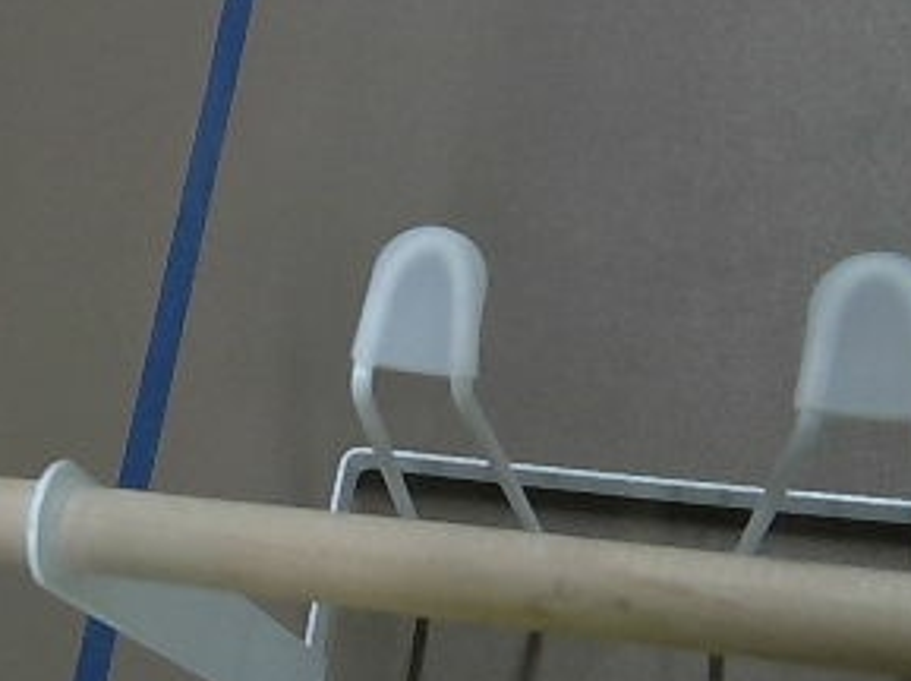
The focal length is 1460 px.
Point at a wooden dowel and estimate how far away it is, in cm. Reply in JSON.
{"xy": [657, 594], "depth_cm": 18.8}
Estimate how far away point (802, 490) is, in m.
0.359
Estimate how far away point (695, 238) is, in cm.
39.4
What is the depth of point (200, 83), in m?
0.461
